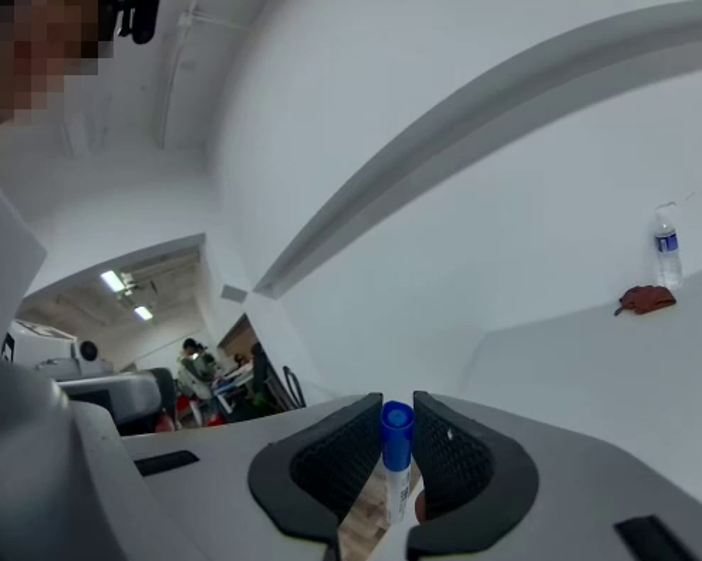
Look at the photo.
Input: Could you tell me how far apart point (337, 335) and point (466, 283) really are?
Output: Around 794 mm, point to point.
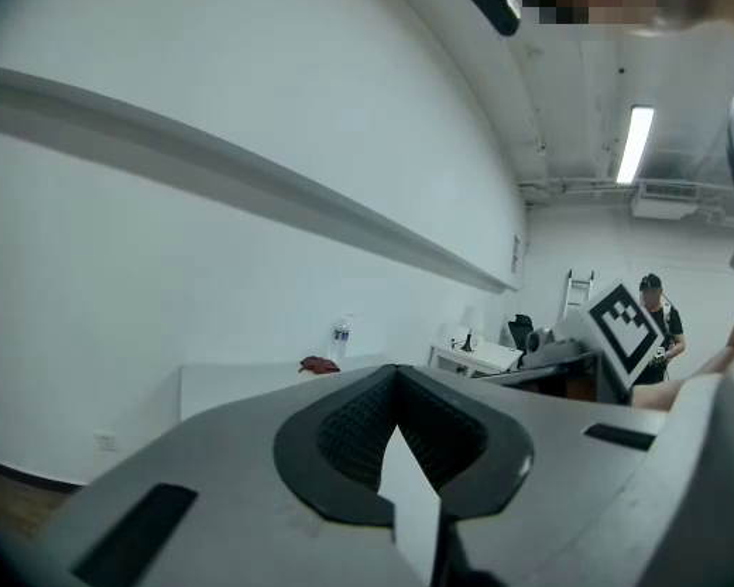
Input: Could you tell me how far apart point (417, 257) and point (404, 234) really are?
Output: Around 204 mm, point to point.
